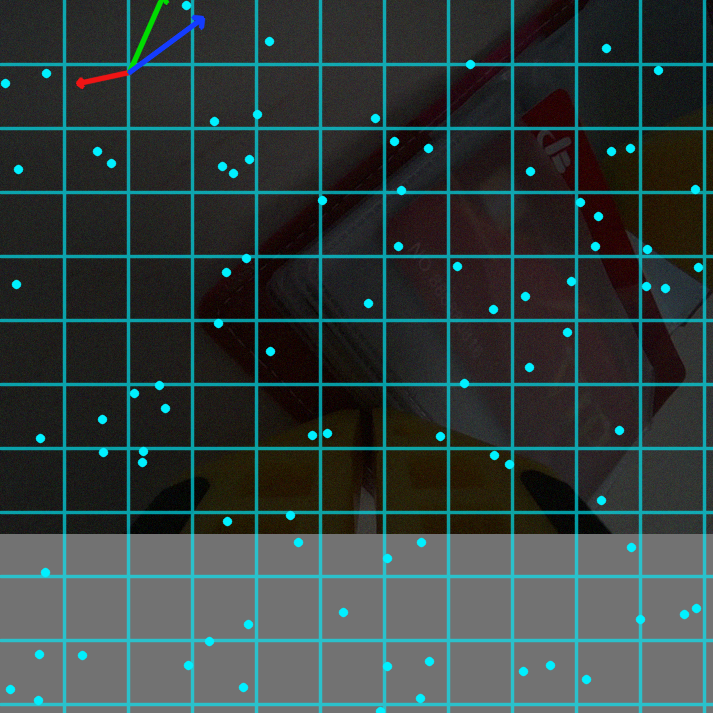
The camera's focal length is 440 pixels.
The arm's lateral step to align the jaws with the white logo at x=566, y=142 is 4.2 centimetres to the right.
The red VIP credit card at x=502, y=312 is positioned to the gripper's right.
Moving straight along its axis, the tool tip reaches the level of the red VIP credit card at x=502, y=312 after 0.7 centimetres.
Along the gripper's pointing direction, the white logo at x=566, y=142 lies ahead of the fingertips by 2.5 centimetres.
